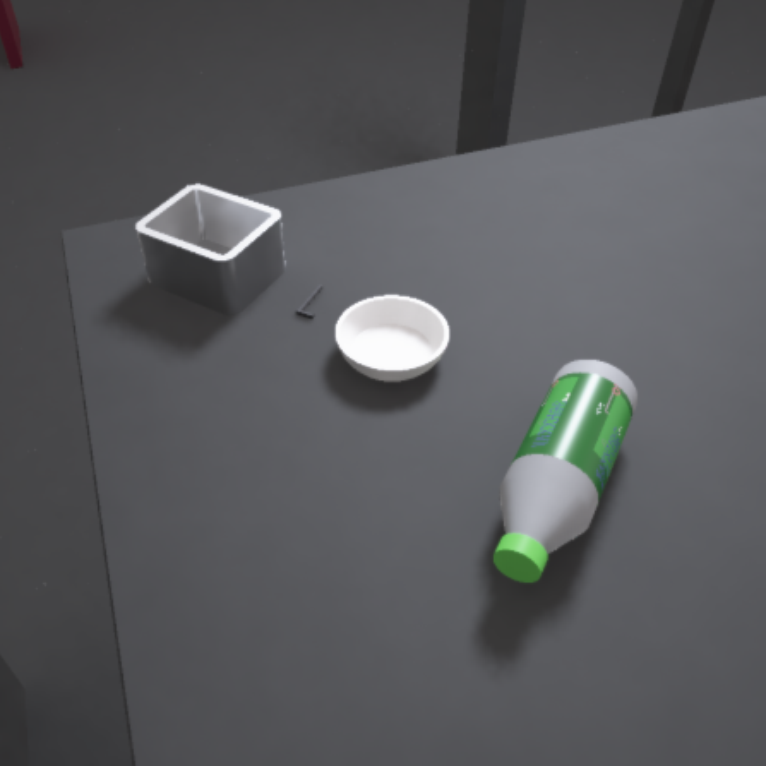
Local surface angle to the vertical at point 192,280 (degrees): 0 degrees
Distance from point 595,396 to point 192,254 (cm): 34.9 centimeters
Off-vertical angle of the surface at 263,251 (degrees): 0 degrees
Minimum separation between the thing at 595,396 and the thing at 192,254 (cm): 27.7 centimeters
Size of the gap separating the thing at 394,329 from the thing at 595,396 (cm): 8.9 centimeters
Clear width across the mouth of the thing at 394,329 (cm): 8.5 centimeters
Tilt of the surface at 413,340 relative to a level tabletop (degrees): 1 degree
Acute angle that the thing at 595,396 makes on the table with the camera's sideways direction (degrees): 64 degrees
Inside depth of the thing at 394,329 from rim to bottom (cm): 2.1 centimeters
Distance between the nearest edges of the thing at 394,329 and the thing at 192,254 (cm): 9.6 centimeters
